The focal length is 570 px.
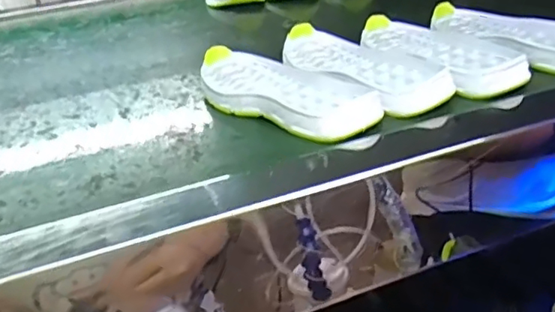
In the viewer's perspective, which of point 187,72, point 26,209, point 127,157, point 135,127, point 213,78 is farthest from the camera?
point 187,72

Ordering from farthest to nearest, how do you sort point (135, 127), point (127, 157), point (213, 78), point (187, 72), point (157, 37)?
1. point (157, 37)
2. point (187, 72)
3. point (213, 78)
4. point (135, 127)
5. point (127, 157)

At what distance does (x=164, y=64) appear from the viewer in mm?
585

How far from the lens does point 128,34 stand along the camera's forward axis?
2.333 feet

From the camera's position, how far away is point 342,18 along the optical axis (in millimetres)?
785

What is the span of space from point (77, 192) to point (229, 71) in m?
0.194

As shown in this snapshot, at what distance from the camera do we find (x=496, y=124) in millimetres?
816

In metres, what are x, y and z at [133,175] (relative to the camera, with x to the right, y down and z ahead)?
(-0.094, 0.013, 0.372)

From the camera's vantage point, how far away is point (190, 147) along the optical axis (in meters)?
0.406

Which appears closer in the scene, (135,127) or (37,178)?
(37,178)

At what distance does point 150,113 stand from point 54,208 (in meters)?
0.141

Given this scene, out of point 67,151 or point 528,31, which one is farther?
point 528,31

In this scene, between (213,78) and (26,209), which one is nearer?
(26,209)

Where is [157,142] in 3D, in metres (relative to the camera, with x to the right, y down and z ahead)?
(-0.087, -0.010, 0.416)

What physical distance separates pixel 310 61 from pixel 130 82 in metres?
0.173

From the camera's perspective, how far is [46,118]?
480mm

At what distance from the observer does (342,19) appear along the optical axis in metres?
0.785

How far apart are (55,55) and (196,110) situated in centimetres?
27.8

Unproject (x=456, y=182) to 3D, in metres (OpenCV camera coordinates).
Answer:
(0.270, 0.040, 0.860)

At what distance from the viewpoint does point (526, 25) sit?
1.774ft

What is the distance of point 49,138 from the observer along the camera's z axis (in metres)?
0.445

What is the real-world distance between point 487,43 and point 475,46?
1.1cm

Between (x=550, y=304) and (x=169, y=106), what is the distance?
1.559 feet
